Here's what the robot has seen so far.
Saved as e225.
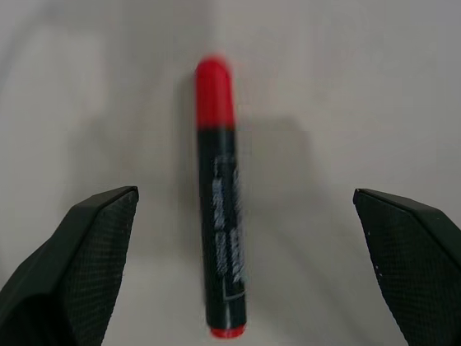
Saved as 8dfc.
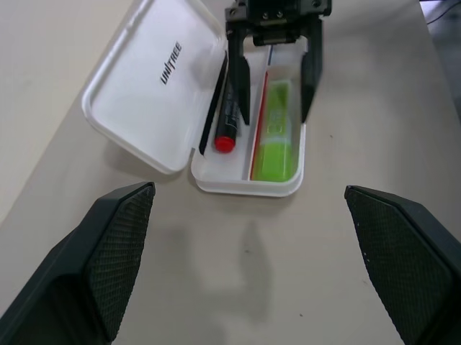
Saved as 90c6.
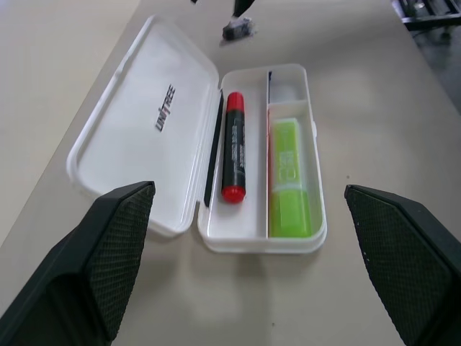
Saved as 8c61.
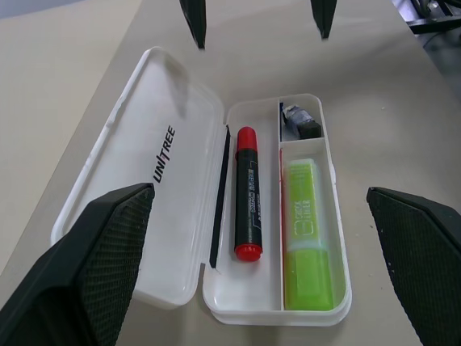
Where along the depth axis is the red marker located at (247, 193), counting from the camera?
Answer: 9.5 in.
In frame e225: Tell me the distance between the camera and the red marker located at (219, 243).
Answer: Roughly 5.6 in.
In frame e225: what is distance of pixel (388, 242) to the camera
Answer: Somewhere near 3.4 in.
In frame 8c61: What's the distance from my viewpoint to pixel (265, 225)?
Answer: About 9.3 in.
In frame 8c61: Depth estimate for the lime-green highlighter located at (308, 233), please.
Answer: The lime-green highlighter located at (308, 233) sits about 8.5 in away.
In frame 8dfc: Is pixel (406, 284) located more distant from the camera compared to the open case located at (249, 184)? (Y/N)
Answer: N
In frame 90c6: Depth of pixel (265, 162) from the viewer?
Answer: Somewhere near 9.7 in.
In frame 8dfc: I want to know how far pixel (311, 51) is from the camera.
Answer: Depth: 8.2 in.
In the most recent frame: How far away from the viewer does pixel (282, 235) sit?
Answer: It's roughly 8.7 in from the lens.
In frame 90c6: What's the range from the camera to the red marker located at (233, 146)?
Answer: 9.9 in or so.
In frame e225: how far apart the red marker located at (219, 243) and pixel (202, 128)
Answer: I'd say 2.0 in.
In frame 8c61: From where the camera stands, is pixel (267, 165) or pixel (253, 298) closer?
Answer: Should be pixel (253, 298).
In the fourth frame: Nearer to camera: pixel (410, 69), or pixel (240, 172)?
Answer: Pixel (240, 172) is closest.
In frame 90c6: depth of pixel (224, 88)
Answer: Its depth is about 12.6 in.
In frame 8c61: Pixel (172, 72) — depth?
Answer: It's 10.7 in away.
